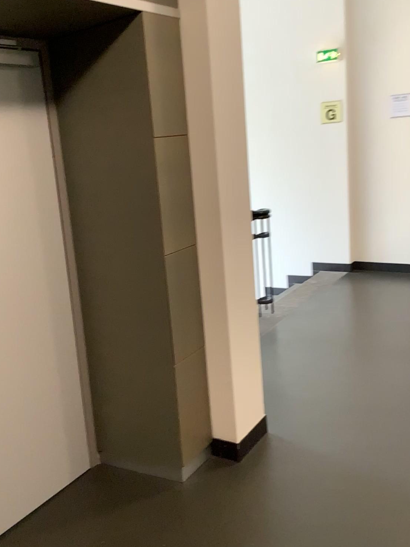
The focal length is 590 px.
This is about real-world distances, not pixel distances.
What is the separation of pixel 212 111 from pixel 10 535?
6.51 ft

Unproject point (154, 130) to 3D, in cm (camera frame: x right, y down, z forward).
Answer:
(-21, -60, 244)

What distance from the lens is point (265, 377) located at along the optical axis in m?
3.82

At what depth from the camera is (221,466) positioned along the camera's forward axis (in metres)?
2.88

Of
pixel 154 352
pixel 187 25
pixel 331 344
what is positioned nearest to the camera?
pixel 187 25

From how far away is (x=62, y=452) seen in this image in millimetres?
2780

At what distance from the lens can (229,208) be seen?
2.74m

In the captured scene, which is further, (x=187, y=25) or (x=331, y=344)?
(x=331, y=344)

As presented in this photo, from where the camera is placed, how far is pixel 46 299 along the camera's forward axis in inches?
103

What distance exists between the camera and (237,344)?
9.46ft

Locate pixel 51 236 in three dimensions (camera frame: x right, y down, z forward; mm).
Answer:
(-686, -167, 2623)

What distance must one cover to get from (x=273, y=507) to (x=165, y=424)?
592 millimetres

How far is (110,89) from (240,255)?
96 centimetres

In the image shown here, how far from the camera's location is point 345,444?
118 inches

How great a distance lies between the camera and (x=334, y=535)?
7.73 feet

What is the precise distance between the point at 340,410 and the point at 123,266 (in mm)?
1526

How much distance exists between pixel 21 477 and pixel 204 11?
7.01ft

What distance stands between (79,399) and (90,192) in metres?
1.00

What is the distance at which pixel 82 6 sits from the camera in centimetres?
211

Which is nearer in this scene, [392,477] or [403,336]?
[392,477]

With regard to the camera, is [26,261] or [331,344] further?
[331,344]

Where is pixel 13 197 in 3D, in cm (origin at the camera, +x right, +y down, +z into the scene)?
(-79, -31, 241)

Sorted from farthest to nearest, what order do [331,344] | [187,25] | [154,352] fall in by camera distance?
[331,344], [154,352], [187,25]
